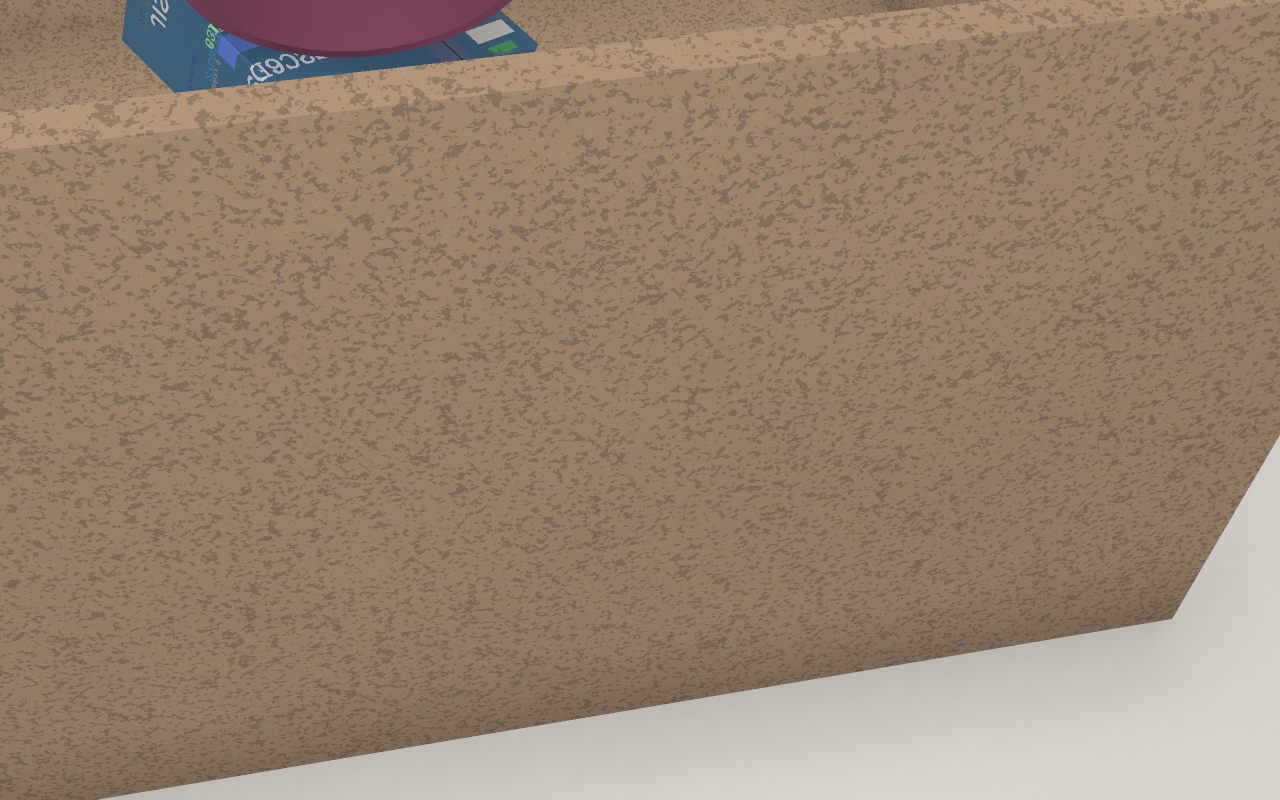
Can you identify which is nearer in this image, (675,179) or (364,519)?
(675,179)

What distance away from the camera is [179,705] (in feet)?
1.237

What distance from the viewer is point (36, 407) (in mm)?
283

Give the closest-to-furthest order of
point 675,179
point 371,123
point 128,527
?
point 371,123 → point 675,179 → point 128,527

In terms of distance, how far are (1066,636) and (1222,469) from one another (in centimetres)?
7.8

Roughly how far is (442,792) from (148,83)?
0.281 meters

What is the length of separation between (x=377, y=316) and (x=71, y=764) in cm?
17.5

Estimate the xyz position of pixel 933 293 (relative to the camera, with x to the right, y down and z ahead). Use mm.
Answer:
(55, -20, 306)

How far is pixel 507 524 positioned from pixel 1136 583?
17.8 centimetres

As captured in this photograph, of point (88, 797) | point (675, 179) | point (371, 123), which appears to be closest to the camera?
point (371, 123)

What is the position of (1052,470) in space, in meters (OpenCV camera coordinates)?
(0.093, 0.016, 0.368)

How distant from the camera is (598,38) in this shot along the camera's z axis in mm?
576

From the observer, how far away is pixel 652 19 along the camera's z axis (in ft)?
1.911

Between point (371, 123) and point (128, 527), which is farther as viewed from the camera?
point (128, 527)

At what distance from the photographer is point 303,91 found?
0.244m

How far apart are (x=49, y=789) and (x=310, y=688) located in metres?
0.074

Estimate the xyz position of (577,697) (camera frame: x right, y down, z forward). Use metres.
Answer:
(-0.016, 0.076, 0.413)

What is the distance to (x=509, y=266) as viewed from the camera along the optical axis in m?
0.277

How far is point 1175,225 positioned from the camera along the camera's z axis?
30.4cm

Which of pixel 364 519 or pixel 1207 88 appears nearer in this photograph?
pixel 1207 88

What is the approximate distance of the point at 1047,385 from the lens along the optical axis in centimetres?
33.9

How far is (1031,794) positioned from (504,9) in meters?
0.330

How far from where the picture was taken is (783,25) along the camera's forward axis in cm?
25.6
